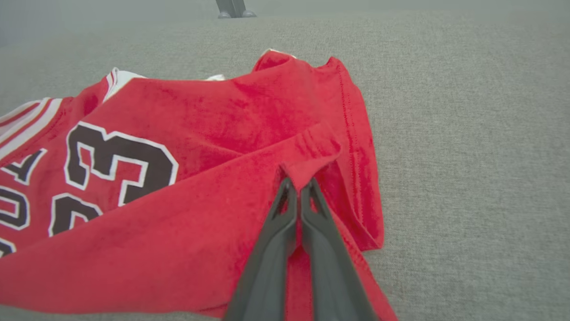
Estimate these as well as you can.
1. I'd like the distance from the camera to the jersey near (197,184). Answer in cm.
Its depth is about 13.9 cm.
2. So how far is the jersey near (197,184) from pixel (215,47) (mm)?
roughly 212 mm
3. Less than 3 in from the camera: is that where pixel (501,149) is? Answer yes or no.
no
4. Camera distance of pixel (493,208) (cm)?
The depth is 14.3 cm.
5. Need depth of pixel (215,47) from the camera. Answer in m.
Pixel (215,47) sits about 0.287 m away.
